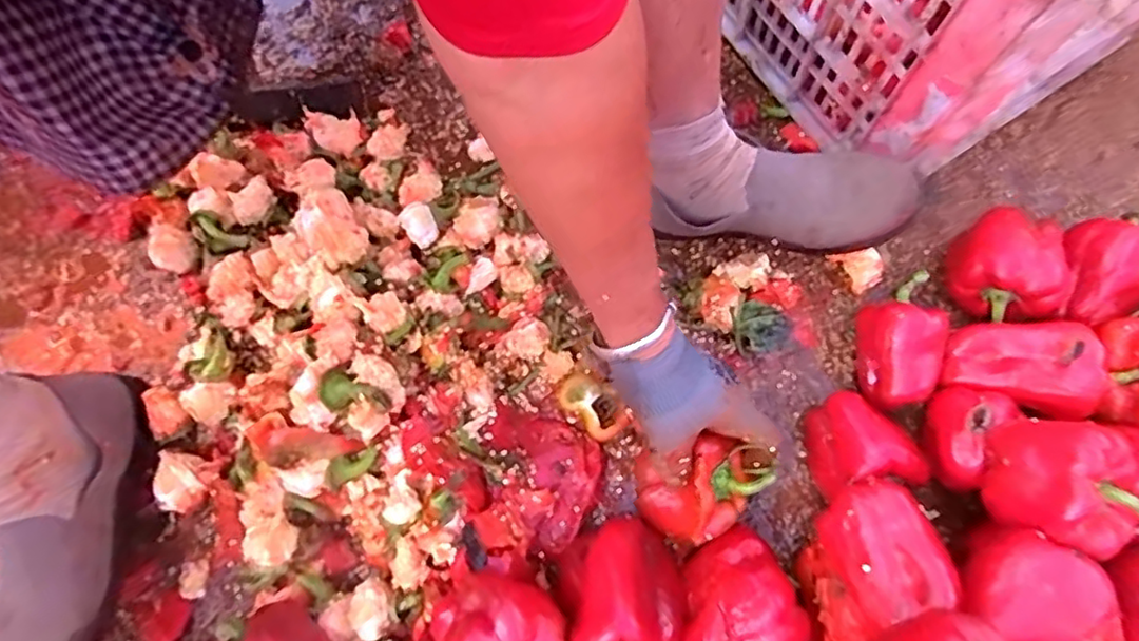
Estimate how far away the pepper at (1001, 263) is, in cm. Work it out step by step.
Opposite edges: (942, 273), (1074, 274)
True size ≈ 10.9 cm
Size in the image = √((1074 - 942)² + (274 - 273)²) = 132 px
Focal length ≈ 670 px
Depth = focal length × true size / size in the image = 670 × 10.9 / 132 = 55.3 cm
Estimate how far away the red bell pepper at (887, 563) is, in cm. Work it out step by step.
Opposite edges: (845, 488), (923, 612)
True size ≈ 9.7 cm
Size in the image = √((923 - 845)² + (612 - 488)²) = 146 px
Depth = focal length × true size / size in the image = 670 × 9.7 / 146 = 44.5 cm
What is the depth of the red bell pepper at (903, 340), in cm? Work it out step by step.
Opposite edges: (916, 272), (916, 404)
True size ≈ 10.7 cm
Size in the image = 404 - 272 = 132 px
Depth = focal length × true size / size in the image = 670 × 10.7 / 132 = 54.3 cm
